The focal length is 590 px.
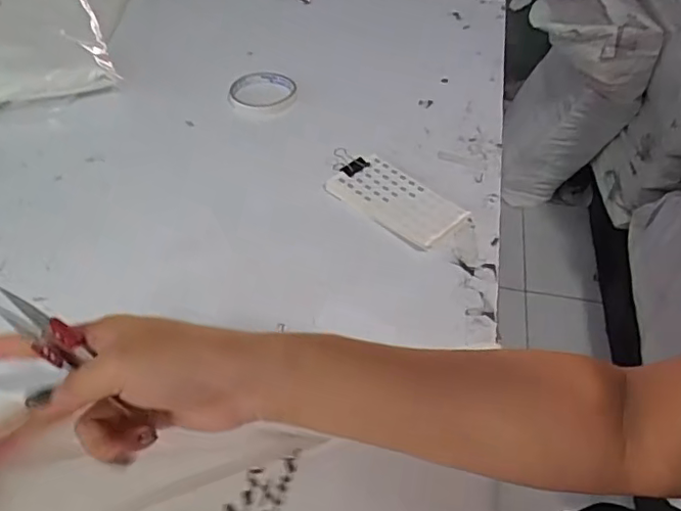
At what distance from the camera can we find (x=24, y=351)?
1.155 ft

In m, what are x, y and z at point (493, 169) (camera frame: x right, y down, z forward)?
(0.179, -0.101, 0.680)

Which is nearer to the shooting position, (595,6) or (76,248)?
(76,248)

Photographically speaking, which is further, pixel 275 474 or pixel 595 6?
pixel 595 6

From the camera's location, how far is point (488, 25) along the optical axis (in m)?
0.919

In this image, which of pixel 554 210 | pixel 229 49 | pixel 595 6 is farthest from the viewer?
pixel 554 210

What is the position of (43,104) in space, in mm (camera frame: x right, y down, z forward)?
(-349, -178, 726)

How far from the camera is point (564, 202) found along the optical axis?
185.3cm

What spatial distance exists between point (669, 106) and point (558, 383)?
4.158ft

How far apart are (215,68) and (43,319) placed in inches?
31.79

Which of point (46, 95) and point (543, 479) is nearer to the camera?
point (543, 479)

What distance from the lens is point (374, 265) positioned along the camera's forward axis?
0.578 meters

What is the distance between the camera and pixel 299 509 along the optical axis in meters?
0.369

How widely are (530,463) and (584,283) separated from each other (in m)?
1.384

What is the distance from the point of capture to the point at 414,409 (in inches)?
13.06

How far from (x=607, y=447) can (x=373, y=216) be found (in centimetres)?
34.3

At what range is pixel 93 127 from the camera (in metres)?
0.701

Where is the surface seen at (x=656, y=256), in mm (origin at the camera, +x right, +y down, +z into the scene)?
(740, 1, 1332)

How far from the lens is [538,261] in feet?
5.319

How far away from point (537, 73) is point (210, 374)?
5.991 feet

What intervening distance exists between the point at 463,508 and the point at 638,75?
1.382 meters

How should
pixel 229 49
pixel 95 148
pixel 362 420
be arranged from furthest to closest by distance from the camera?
pixel 229 49
pixel 95 148
pixel 362 420

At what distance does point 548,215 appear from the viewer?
1711 millimetres
